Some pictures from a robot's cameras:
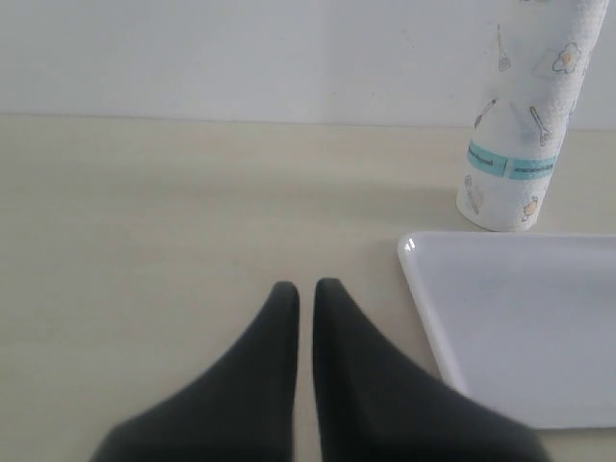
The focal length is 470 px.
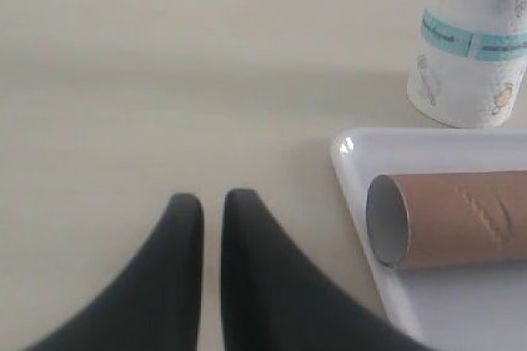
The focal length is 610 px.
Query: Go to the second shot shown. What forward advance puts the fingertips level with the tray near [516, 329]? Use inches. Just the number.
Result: 6.2
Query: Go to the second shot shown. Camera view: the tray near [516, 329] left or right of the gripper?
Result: right
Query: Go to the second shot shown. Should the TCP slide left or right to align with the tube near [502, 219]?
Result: right
